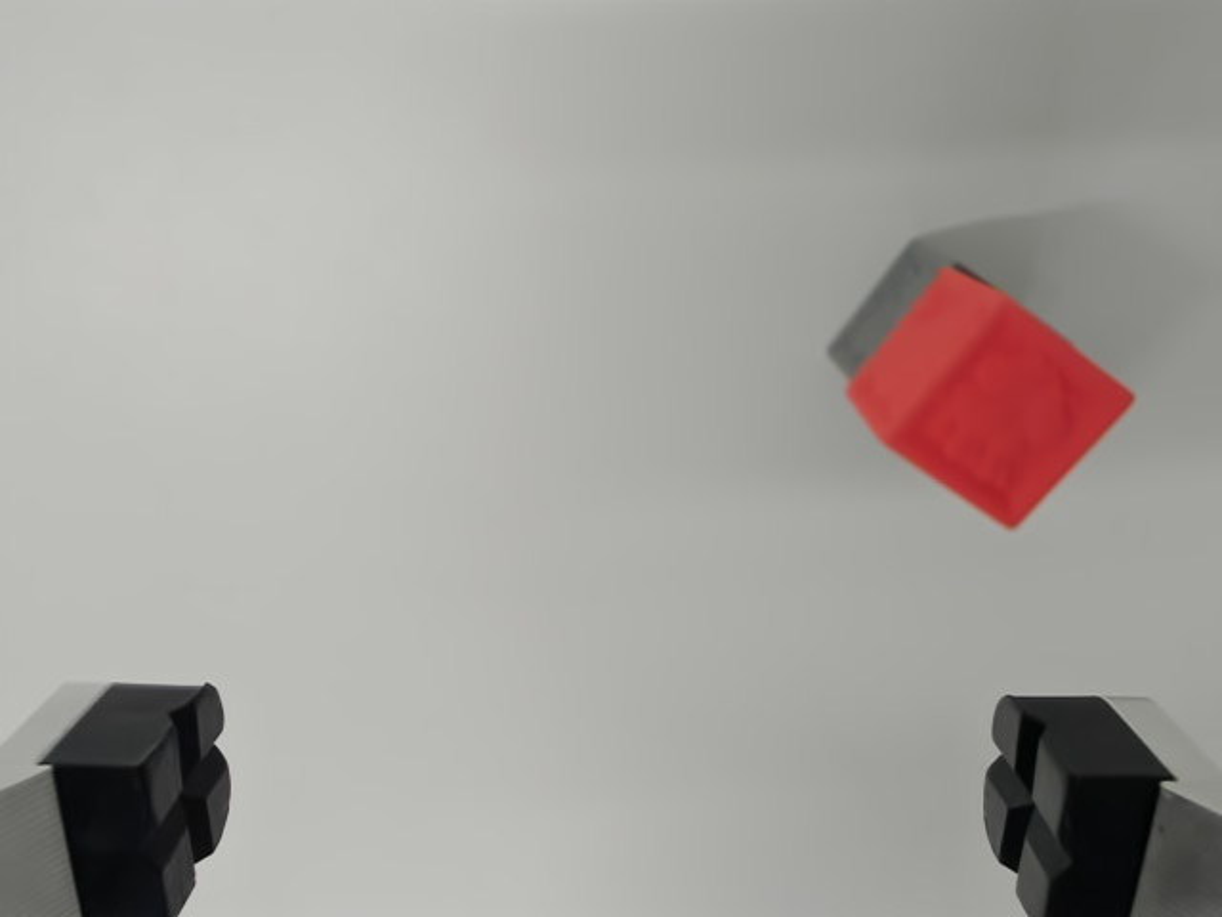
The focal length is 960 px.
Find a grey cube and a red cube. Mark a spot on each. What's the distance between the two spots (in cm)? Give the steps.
Grey cube: at (890, 312), depth ≈ 36.5 cm
Red cube: at (990, 394), depth ≈ 29.3 cm
Gap across the image ≈ 3.7 cm
Depth gap = 36.5 − 29.3 = 7.2 cm
Straight-line distance = √(gap across the image² + depth gap²) = √(3.7² + 7.2²) = 8.1 cm
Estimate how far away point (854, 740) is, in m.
0.461
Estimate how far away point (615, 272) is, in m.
0.383
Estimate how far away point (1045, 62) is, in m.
0.358
